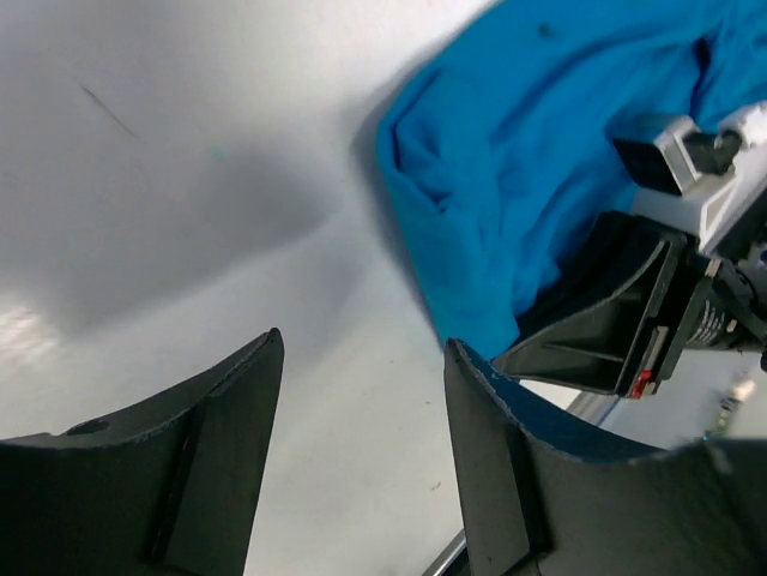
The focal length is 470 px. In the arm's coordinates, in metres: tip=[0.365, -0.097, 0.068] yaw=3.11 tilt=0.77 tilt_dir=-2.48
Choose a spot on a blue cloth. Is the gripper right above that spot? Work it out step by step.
Blue cloth: at (547, 54)
Where the gripper would land: (284, 287)
Offset right in the picture ≈ 0.126 m
Offset up in the picture ≈ 0.090 m
Picture right, in the arm's axes = (cos(yaw), sin(yaw)) = (cos(3.11), sin(3.11)) = (-1.000, 0.032)
Picture up, in the arm's axes = (-sin(yaw), cos(yaw)) = (-0.032, -1.000)
Move = offset right × picture right + offset up × picture up = 0.126 × (-1.000, 0.032) + 0.090 × (-0.032, -1.000) = (-0.129, -0.086) m
Target = tip + move = (0.365, -0.097) + (-0.129, -0.086) = (0.236, -0.183) m
Distance to move = √((-0.129)² + (-0.086)²) = 0.155 m
Lined up (within 0.02 m)? 0.155 ≥ 0.02, so no
